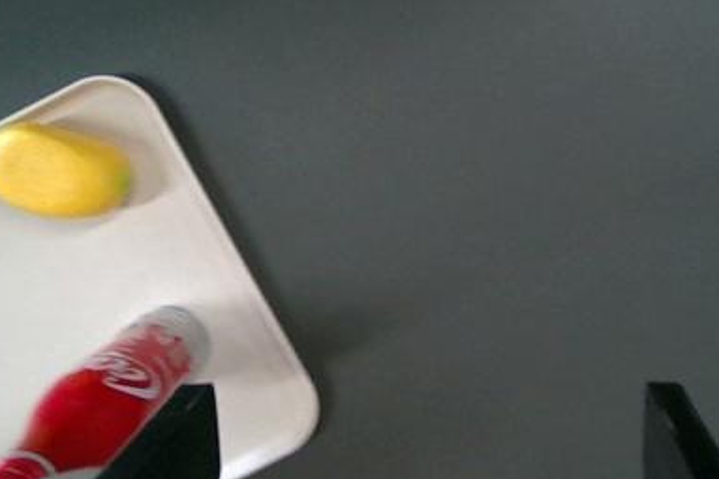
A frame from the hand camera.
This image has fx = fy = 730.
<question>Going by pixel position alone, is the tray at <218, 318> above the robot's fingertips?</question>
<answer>yes</answer>
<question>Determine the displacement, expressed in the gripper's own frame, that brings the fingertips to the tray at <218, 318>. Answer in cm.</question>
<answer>15.1 centimeters left; 9.4 centimeters down; 29.3 centimeters forward</answer>
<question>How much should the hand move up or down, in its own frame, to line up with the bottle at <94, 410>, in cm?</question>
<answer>8.5 centimeters down</answer>
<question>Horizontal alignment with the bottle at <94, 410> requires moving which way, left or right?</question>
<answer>left</answer>
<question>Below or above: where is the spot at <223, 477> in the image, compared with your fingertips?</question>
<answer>below</answer>
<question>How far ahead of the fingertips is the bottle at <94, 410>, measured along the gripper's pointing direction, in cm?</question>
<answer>15.6 centimeters</answer>
